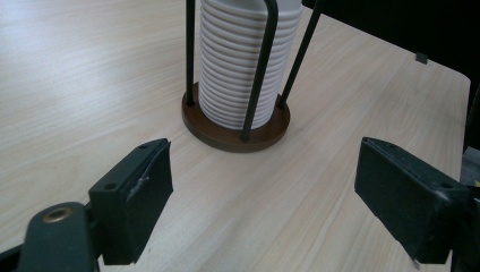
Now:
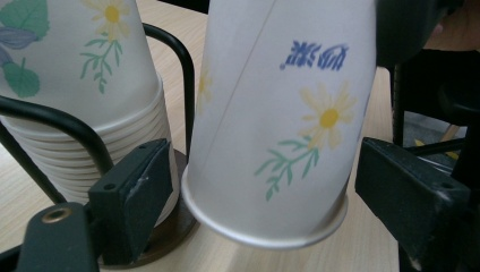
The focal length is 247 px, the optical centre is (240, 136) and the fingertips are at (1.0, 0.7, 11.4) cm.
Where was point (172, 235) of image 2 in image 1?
[272, 134]
